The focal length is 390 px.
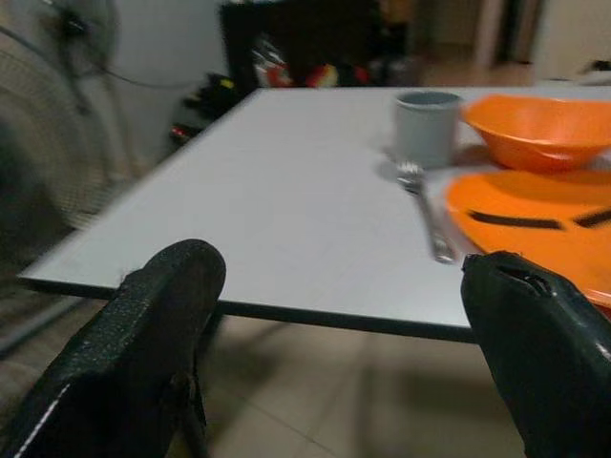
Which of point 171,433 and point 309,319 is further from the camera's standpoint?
point 309,319

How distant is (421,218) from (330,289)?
5.37 inches

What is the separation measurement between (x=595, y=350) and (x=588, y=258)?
33.2 cm

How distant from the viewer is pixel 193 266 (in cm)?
8.3

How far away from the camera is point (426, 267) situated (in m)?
0.341

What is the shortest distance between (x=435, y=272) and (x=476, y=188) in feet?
0.478

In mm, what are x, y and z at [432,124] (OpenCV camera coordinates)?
(150, -126, 471)

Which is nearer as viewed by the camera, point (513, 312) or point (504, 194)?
point (513, 312)

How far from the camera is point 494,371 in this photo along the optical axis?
0.278 feet

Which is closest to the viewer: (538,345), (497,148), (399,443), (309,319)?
(538,345)

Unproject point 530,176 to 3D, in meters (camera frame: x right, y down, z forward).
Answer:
(0.256, -0.059, 0.448)

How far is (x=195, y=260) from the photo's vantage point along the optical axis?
0.279 feet

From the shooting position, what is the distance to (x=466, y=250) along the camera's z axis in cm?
35.1

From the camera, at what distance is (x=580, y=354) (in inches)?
2.41

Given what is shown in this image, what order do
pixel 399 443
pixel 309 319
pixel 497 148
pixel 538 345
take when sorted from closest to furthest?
pixel 538 345 < pixel 309 319 < pixel 497 148 < pixel 399 443

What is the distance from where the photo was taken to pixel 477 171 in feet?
1.572

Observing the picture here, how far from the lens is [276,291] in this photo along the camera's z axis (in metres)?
0.331

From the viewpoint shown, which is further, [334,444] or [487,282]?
[334,444]

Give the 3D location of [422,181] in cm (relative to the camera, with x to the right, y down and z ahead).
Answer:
(13.6, -5.6, 46.7)

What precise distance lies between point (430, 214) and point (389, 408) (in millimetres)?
663

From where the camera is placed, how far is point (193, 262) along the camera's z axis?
84mm

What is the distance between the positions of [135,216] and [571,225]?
0.463 meters

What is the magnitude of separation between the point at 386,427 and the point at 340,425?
0.103 m
